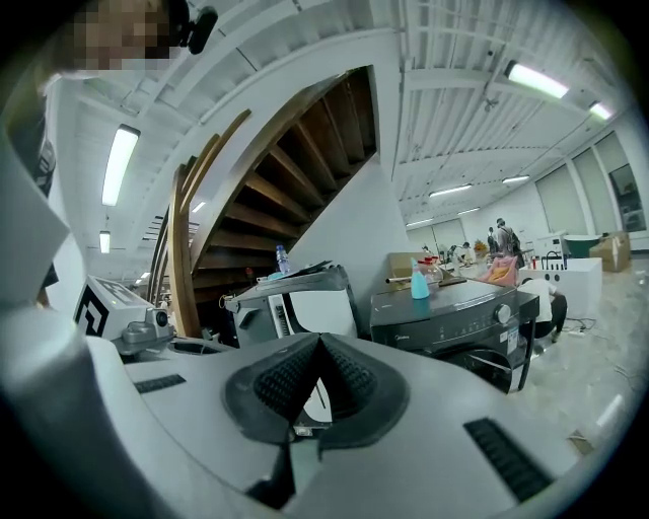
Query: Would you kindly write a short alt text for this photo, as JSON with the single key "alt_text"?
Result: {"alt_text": "Fisheye view past a dark gripper towards a washing machine with a spray bottle on top, with wooden stairs behind"}
Query: What is the distance between the camera and the spot at column 208, row 298 (m)?
Result: 1.48 meters
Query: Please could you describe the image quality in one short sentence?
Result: The image is bright but a little soft, with strong fisheye distortion and dark corners.
Query: How far is the spot at column 338, row 134 from where the picture was taken (m)?
Result: 1.22 meters
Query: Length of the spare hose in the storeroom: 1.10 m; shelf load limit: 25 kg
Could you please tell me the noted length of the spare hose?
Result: 1.10 m
Query: How far does the camera sit from the staircase at column 275, row 173 (m)?
Result: 1.19 meters
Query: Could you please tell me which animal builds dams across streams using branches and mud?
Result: The beaver
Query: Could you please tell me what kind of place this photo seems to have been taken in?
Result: A large indoor workshop or lab
Query: Quick one: depth of the spot at column 393, row 254 (m)?
Result: 1.82 meters
